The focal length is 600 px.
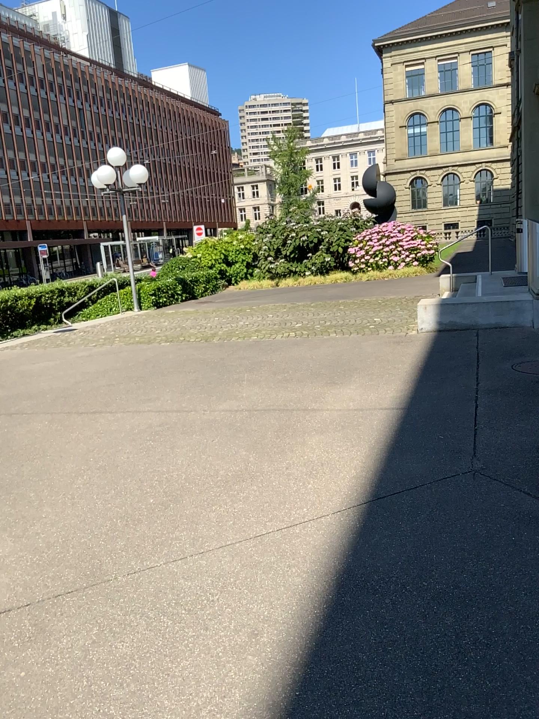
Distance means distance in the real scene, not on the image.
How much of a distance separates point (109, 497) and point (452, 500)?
2072 mm

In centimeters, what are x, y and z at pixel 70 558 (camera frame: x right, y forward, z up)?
(-101, 305, -106)

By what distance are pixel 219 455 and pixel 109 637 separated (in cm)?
203

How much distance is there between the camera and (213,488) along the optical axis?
149 inches

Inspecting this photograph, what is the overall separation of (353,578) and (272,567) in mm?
395

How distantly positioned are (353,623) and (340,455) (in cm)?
185

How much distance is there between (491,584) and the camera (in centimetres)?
253

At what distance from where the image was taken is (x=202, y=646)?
234 cm

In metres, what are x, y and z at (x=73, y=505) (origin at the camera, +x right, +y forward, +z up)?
(-1.21, 3.71, -0.95)

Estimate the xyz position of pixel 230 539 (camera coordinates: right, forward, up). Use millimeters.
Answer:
(-199, 3127, -979)

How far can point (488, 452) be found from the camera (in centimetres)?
395

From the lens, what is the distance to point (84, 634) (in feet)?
8.09

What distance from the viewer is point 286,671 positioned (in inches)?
85.0

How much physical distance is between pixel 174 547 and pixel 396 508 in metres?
1.21

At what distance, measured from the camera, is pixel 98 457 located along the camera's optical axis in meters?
4.57

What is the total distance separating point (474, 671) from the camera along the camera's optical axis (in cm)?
207

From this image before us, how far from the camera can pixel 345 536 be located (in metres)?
3.06

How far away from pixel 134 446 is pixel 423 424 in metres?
2.28
